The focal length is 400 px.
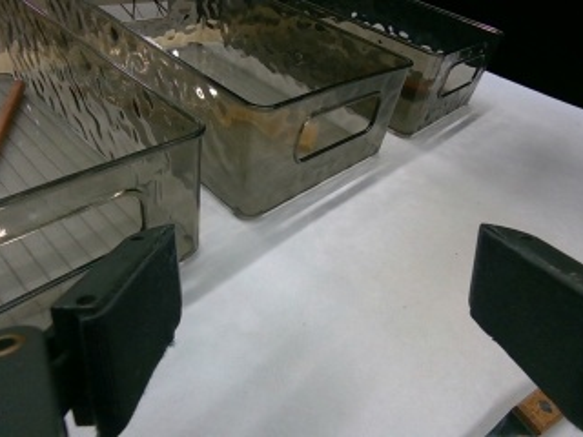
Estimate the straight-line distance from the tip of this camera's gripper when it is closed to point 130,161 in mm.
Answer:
83

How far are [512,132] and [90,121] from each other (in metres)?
0.393

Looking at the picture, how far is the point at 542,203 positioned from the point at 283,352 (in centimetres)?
25.5

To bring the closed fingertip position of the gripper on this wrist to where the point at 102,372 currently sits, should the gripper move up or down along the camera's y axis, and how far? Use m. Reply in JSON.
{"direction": "down", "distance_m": 0.018}

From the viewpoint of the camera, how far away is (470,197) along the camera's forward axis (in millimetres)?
304

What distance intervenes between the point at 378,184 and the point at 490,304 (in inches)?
8.30

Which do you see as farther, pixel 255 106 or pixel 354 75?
pixel 354 75

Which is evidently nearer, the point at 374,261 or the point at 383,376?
the point at 383,376

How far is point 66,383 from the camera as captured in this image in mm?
63

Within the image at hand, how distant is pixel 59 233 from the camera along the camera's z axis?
21.0cm

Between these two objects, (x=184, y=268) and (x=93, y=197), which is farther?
(x=184, y=268)

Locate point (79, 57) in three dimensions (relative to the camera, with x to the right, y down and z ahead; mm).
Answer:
(-123, -93, 229)

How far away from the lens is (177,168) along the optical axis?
16.8cm

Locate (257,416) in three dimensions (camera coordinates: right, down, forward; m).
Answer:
(-0.014, 0.080, 0.160)

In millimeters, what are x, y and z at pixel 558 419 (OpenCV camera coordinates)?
(115, 87, 168)

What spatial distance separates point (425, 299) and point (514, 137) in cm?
26.9

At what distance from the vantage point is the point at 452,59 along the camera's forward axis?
327mm

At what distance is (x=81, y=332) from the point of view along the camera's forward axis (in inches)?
2.42

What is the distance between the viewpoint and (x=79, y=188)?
13.7cm

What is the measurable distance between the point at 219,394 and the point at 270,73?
30.9cm

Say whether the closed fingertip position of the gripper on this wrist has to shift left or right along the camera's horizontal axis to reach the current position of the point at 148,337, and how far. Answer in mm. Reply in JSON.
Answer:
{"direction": "left", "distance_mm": 39}

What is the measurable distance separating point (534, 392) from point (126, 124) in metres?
0.244

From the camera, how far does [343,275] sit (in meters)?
0.224

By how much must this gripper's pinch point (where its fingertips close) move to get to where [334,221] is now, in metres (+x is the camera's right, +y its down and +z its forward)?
(0.017, -0.006, 0.144)

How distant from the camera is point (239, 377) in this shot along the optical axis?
0.171 meters

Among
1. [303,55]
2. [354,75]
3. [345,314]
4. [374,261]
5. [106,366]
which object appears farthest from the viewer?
[303,55]

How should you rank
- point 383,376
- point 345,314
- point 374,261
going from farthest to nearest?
point 374,261 → point 345,314 → point 383,376
